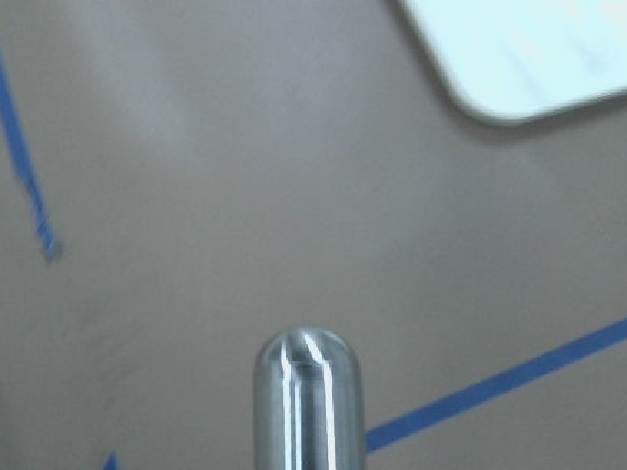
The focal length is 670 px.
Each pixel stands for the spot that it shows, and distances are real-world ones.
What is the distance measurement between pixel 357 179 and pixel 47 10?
223 millimetres

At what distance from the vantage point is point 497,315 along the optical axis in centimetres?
36.2

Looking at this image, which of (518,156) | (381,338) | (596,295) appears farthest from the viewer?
(518,156)

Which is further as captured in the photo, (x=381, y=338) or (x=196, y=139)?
(x=196, y=139)

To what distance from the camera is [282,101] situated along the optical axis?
40.5 cm

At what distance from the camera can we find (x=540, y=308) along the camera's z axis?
36.7 centimetres

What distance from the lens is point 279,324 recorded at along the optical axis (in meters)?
0.34

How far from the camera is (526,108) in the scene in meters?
0.42

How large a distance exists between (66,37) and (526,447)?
0.35 m

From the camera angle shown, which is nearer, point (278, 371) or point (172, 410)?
point (278, 371)

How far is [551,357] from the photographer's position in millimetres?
356

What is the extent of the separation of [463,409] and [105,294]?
19.0 centimetres

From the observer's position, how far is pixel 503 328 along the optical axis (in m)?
0.36

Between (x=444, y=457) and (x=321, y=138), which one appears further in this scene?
(x=321, y=138)

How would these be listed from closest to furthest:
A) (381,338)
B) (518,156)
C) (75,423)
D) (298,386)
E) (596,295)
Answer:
(298,386)
(75,423)
(381,338)
(596,295)
(518,156)

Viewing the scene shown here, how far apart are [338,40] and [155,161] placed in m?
0.14

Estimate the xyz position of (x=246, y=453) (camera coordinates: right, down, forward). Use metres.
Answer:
(-0.032, 0.104, 0.313)

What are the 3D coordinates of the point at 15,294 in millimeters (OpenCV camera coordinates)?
(-153, 30, 331)

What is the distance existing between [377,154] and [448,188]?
1.81 inches

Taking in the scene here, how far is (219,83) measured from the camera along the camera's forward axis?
405 mm

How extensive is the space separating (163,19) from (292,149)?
0.409 ft

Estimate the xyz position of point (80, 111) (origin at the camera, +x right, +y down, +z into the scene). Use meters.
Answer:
(-0.137, -0.073, 0.384)

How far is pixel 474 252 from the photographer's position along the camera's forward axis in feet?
1.24
